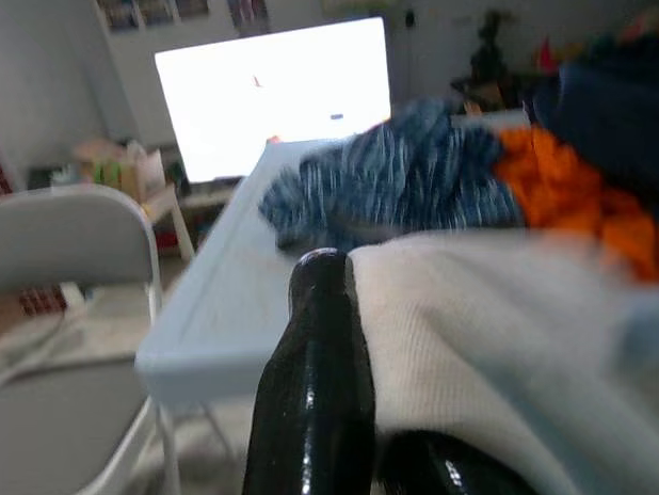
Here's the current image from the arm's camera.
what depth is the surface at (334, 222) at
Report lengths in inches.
16.0 in
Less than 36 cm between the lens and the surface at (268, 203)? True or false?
false
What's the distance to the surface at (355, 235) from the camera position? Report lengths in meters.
0.392 m
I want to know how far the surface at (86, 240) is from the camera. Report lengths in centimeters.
84.2 cm
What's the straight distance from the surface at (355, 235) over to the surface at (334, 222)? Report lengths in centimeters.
2.6 cm
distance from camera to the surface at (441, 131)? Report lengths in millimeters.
392 mm
